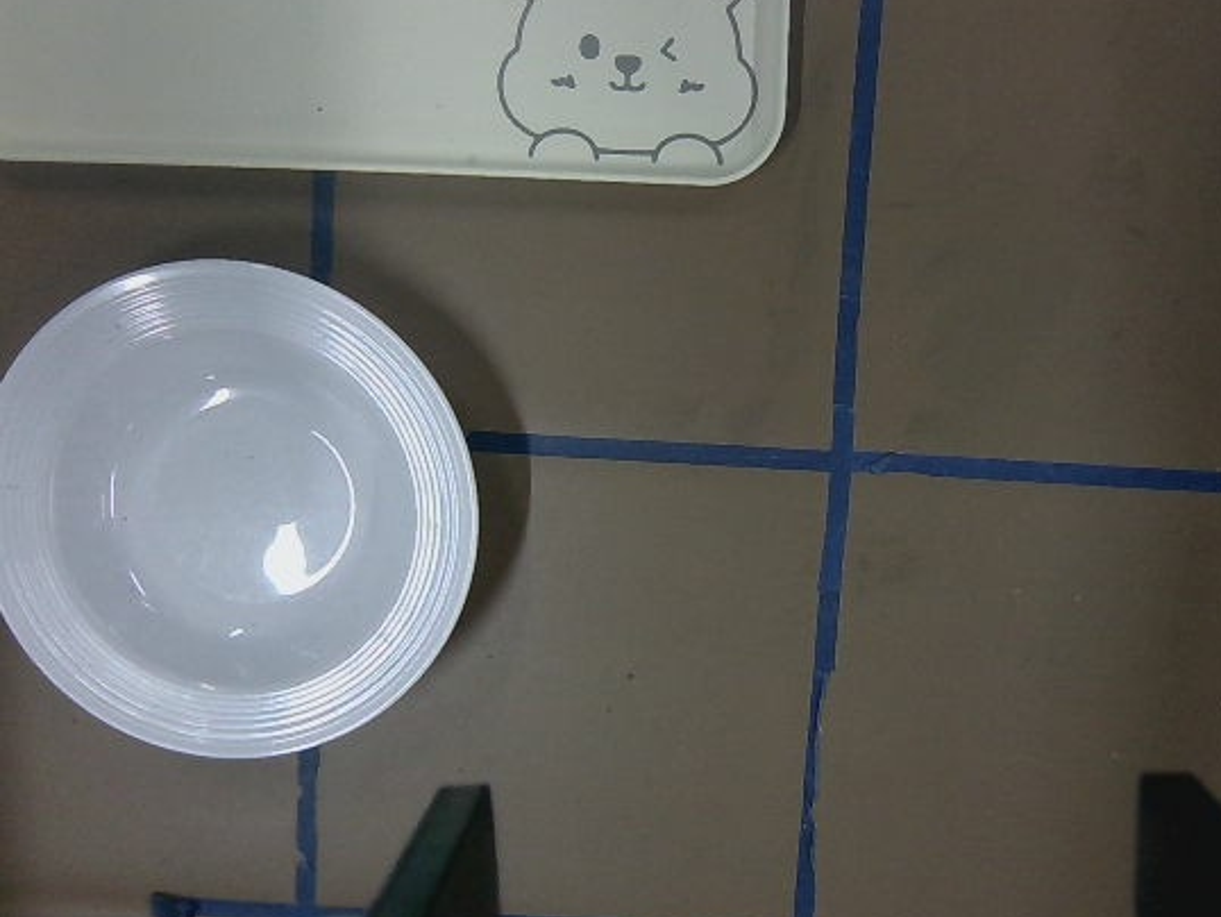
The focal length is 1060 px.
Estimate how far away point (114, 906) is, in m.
0.518
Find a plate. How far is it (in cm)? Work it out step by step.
Position in the image: (239, 502)
Edge pixels: (239, 264), (239, 756)
Span in the image = 756 - 264 = 492 px
Real span: about 22.3 cm
Distance = focal length * real span / span in the image = 1060 * 22.3 / 492 = 48.0 cm
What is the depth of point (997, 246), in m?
0.487
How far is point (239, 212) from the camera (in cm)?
48.1
